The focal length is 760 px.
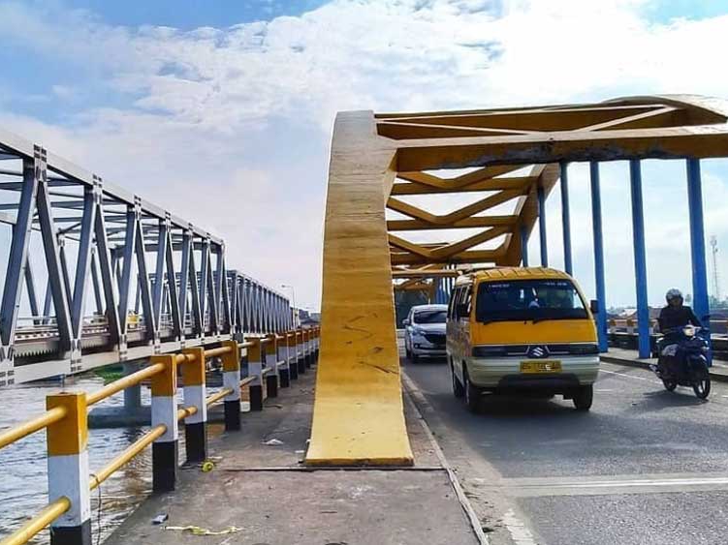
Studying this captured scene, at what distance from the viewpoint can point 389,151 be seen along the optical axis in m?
14.1

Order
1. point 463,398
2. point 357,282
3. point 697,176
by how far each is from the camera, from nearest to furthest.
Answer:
1. point 357,282
2. point 463,398
3. point 697,176

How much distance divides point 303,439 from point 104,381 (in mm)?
24727

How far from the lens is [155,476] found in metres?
5.72

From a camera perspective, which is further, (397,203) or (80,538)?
(397,203)

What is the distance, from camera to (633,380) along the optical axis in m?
15.8

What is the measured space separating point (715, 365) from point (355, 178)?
10.4 metres

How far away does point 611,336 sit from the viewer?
3020 centimetres

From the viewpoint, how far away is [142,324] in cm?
2258

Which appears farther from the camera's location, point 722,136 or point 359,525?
point 722,136

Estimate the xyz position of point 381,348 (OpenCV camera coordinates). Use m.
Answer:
(0.22, 0.95, 9.57)

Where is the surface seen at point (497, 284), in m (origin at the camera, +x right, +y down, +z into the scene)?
(1.98, 0.17, 11.35)

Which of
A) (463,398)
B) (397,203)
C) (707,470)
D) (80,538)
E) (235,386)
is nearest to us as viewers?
(80,538)

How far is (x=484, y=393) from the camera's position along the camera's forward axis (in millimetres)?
11599

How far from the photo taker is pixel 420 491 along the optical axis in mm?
5632

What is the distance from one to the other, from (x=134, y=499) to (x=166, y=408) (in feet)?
7.82

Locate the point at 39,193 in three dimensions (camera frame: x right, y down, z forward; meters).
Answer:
(-5.00, -1.22, 11.57)

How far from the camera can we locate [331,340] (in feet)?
32.0

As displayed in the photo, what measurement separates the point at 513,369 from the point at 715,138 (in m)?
7.37

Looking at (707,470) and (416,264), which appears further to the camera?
(416,264)

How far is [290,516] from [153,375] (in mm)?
1522

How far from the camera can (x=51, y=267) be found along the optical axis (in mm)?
12011

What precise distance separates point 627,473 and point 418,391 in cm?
811
